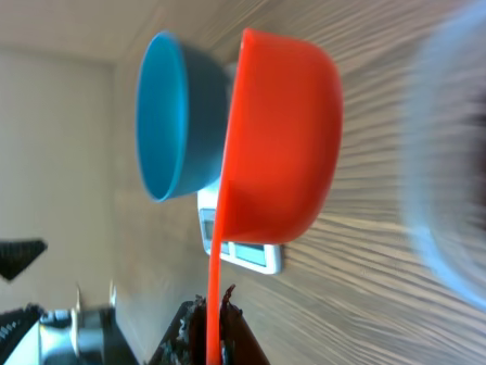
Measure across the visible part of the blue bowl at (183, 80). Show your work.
Real size ≈ 13.2 cm
Opposite edges: (177, 196), (185, 46)
Size in the image = √((185 - 177)² + (196 - 46)²) = 150 px
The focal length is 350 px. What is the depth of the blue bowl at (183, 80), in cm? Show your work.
Distance = focal length × real size / size in the image = 350 × 13.2 / 150 = 30.8 cm
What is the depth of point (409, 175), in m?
0.224
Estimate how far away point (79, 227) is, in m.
1.088
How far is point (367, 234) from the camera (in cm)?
25.4
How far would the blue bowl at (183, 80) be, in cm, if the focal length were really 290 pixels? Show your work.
Distance = focal length × real size / size in the image = 290 × 13.2 / 150 = 25.5 cm
